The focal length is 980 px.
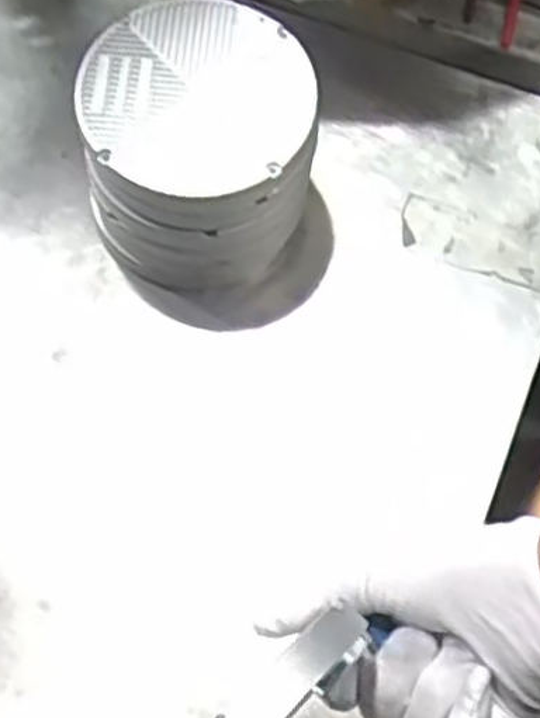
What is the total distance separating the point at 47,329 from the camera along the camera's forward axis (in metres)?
0.687

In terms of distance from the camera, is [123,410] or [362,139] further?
[362,139]

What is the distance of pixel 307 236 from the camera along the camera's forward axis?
0.711 m

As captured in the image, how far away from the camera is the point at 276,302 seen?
0.700 m

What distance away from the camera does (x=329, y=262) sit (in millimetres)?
707

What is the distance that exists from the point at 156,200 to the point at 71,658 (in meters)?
0.278

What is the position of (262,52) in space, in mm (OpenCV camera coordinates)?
(-4, -189, 623)

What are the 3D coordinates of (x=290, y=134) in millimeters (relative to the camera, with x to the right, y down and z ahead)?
(12, -133, 595)

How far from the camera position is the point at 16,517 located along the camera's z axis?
24.55 inches

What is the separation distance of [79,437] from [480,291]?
294 millimetres

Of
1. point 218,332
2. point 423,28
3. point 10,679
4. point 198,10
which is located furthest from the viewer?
point 423,28

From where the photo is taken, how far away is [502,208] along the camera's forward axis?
0.723 meters

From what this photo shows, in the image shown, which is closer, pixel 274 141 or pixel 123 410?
pixel 274 141

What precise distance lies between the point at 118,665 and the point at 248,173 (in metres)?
0.302

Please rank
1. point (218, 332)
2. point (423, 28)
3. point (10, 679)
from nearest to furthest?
point (10, 679), point (218, 332), point (423, 28)

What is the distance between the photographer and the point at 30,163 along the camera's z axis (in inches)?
29.05

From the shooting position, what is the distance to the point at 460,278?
0.692 metres

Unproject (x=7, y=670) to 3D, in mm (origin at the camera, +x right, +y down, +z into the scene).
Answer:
(-157, 187, 577)

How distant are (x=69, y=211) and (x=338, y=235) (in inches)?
7.64

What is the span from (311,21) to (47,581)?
46.8 centimetres

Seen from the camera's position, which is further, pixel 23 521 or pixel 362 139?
pixel 362 139

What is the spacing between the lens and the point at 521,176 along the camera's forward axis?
0.732m

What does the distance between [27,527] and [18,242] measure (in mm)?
214
